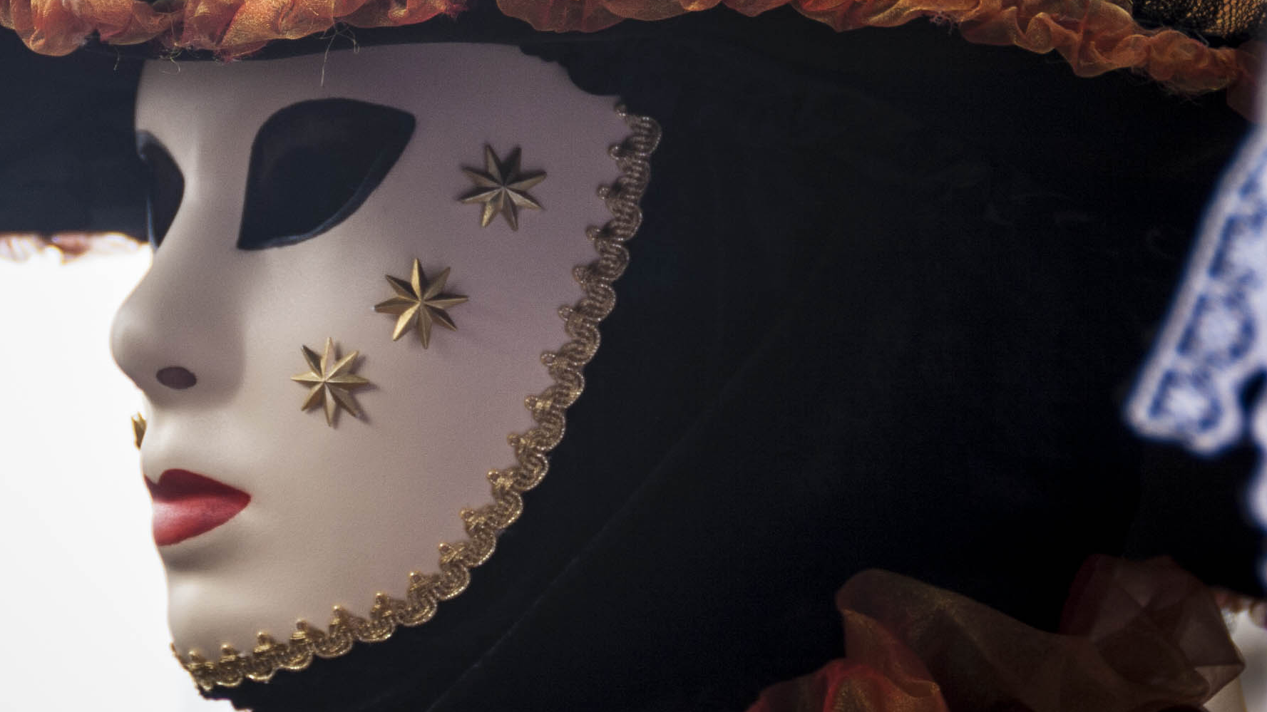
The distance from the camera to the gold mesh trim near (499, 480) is 626 mm.
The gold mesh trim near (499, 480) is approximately 12 mm in width.
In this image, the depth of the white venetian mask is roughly 634 mm.
